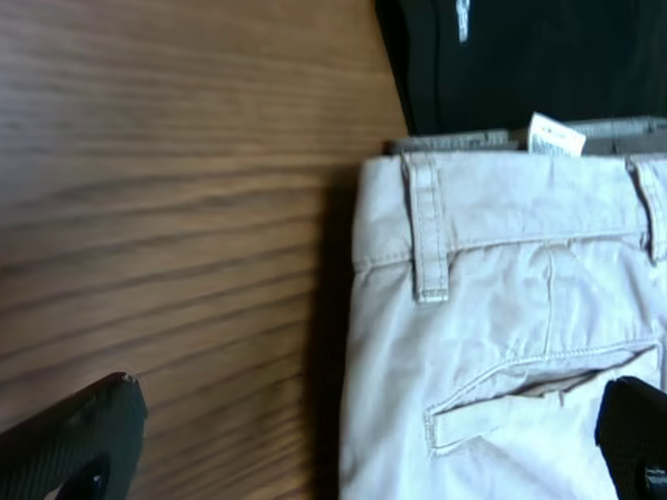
The distance between the lens and the white label @ column 553, row 139 is 244 mm.
With respect to the fingers, the white label @ column 553, row 139 is located on the right.
The up/down offset of the white label @ column 553, row 139 from the tool axis, in the end effector's frame, is 4 mm up.
